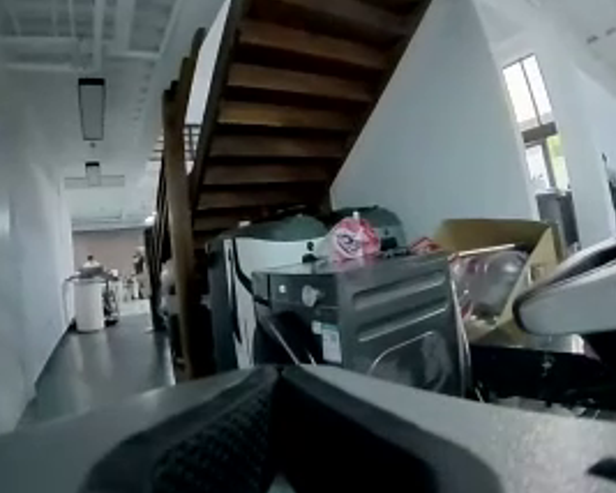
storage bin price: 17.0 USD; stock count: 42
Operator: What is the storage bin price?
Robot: 17.0 USD
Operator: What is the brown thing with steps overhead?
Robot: It is a wooden staircase seen from below.
Operator: From the camera, how far is the spot at (19,169)?
Robot: 2.19 m.
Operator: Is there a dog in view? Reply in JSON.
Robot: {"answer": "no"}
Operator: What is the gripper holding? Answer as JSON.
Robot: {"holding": null}
